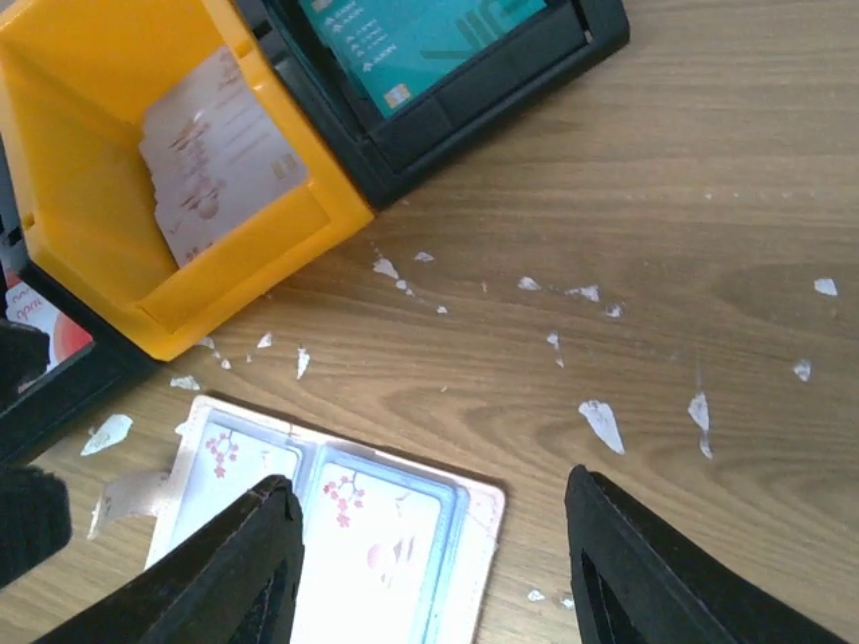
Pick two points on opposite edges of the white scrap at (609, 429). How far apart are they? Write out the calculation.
Actual span ≈ 2.2 cm
Opposite edges: (588, 401), (624, 449)
Apparent span = √((624 − 588)² + (449 − 401)²) = 60 px
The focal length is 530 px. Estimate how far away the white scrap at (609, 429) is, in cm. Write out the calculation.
Depth = focal length × actual span ÷ apparent span = 530 × 2.2 ÷ 60 = 19.4 cm
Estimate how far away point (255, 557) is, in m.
0.08
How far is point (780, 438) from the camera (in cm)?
17.9
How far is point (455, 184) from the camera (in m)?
0.24
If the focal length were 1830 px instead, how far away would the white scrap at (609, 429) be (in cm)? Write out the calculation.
Depth = focal length × actual span ÷ apparent span = 1830 × 2.2 ÷ 60 = 67.1 cm
